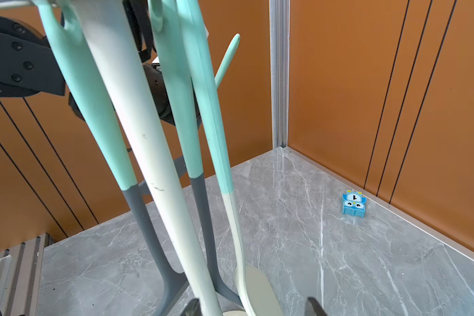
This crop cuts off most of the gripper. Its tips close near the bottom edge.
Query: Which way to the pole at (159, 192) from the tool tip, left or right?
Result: Looks like left.
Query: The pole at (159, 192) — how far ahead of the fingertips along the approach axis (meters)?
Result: Around 0.059 m forward.
